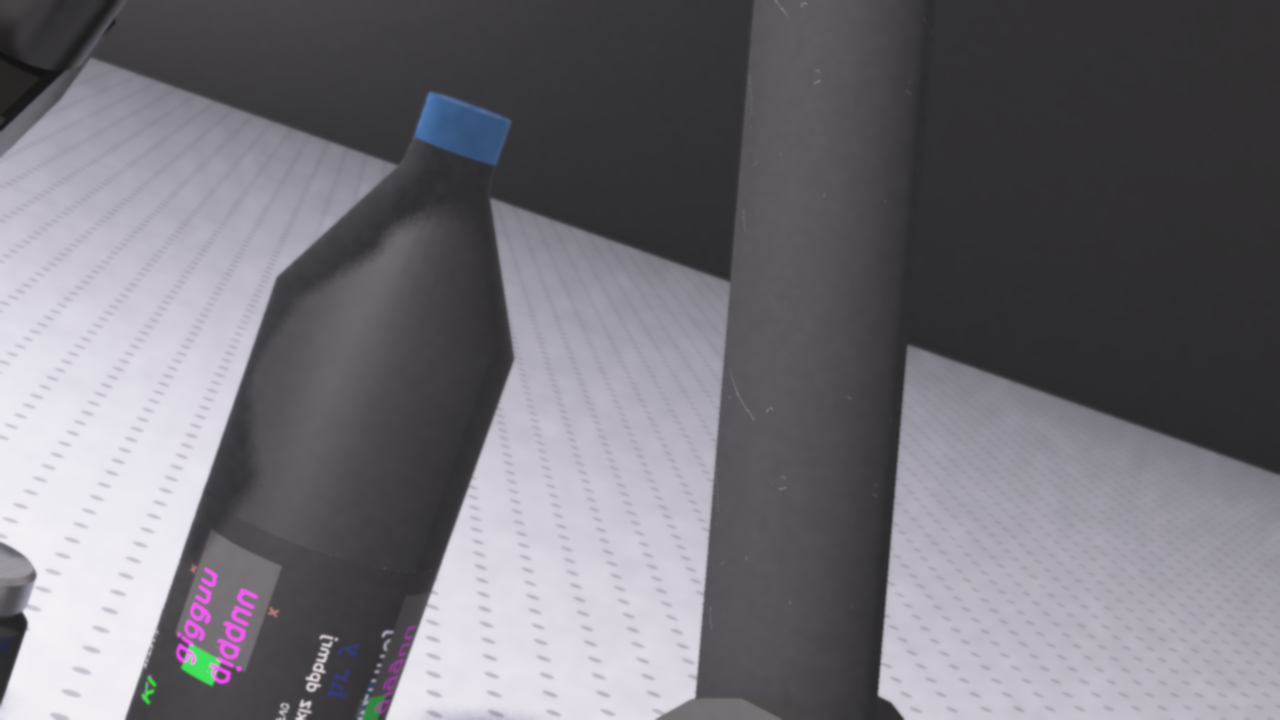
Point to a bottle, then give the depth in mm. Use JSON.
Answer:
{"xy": [345, 451], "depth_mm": 808}

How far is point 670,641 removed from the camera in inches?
60.63

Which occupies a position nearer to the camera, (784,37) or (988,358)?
(784,37)

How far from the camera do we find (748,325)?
58.5 centimetres

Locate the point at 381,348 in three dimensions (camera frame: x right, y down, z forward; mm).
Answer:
(-86, -4, 804)

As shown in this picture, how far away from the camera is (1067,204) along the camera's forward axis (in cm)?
430.3

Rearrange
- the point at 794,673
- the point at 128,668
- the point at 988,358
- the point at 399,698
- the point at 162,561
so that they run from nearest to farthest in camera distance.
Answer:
the point at 794,673 < the point at 128,668 < the point at 399,698 < the point at 162,561 < the point at 988,358

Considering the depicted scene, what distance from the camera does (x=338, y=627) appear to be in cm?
82.0

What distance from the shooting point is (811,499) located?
22.65 inches

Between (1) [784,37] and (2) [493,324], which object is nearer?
(1) [784,37]

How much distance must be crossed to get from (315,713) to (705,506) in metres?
1.23

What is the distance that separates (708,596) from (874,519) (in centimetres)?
4.5

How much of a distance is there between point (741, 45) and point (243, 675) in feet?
11.36

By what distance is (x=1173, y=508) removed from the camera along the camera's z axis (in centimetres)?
328.7

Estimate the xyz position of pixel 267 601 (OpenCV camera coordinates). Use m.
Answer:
(-0.126, 0.082, 0.816)

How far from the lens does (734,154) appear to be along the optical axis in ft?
13.89

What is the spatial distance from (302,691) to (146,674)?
6.3cm

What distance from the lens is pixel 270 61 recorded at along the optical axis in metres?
4.13
